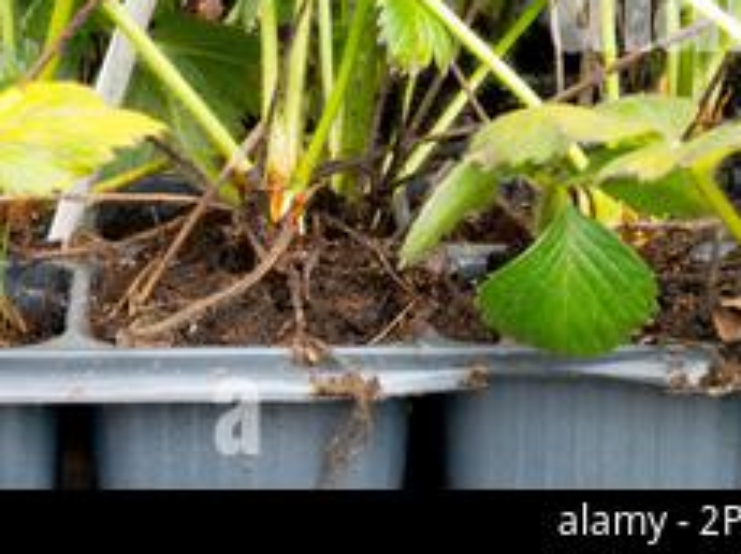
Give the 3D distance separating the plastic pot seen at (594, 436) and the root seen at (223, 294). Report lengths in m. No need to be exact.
0.06 metres.
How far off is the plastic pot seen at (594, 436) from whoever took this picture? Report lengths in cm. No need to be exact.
54 centimetres.
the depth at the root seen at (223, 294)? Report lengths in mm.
537 millimetres.
